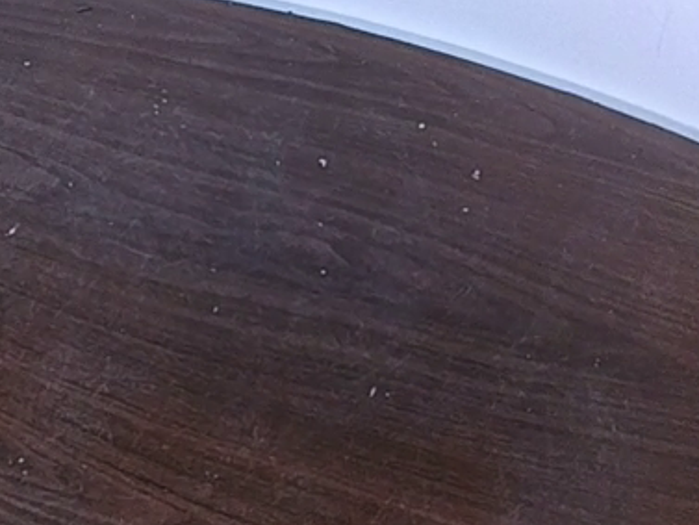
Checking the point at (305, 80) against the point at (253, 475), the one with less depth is the point at (253, 475).
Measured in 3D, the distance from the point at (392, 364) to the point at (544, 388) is 96 millimeters.
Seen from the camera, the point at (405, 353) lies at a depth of 375 millimeters.
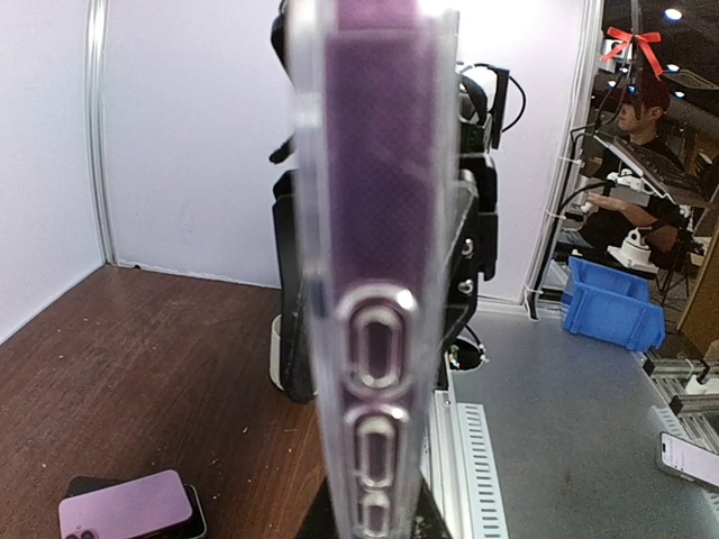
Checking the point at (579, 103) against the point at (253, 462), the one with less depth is the point at (253, 462).
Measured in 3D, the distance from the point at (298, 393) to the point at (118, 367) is 515 millimeters.
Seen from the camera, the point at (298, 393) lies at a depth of 125 millimeters.
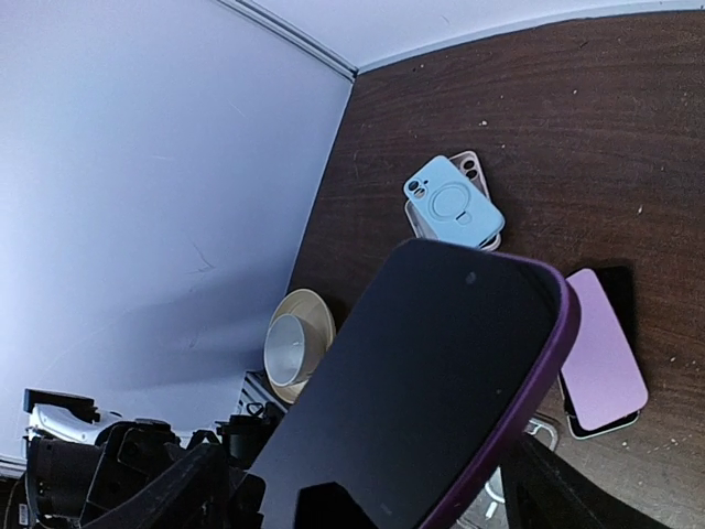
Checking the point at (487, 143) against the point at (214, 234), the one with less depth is the point at (487, 143).
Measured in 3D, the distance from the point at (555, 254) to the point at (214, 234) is 590 millimeters.
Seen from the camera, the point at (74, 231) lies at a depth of 515 millimeters.
